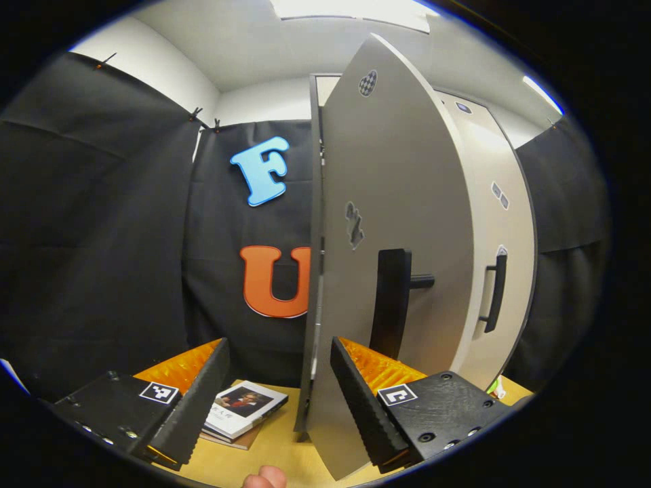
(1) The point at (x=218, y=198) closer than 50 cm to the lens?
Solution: no
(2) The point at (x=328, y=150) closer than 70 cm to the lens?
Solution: yes
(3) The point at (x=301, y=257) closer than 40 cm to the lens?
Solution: no
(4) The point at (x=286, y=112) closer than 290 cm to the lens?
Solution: yes
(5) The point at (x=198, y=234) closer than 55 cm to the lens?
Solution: no
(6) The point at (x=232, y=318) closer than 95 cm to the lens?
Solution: yes
